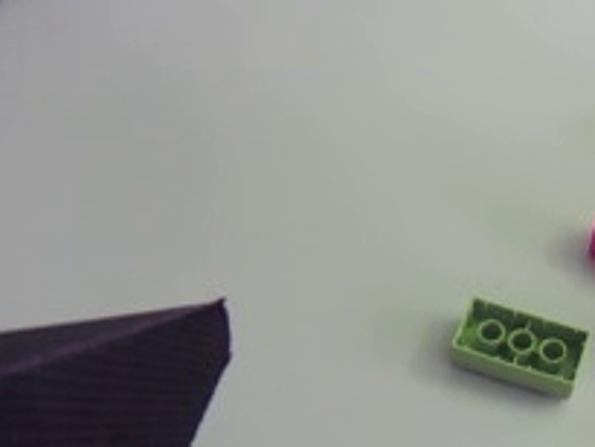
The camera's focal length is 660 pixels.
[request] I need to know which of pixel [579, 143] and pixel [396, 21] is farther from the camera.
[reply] Pixel [396, 21].
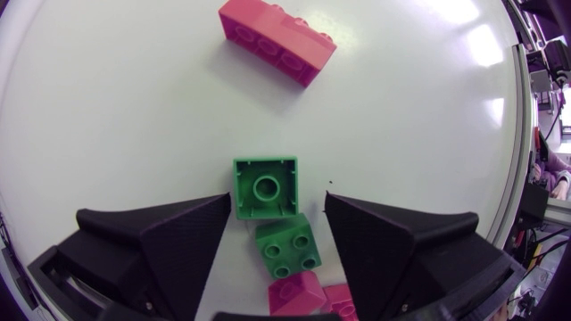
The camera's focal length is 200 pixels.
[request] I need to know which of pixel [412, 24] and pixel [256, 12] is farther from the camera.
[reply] Pixel [412, 24].
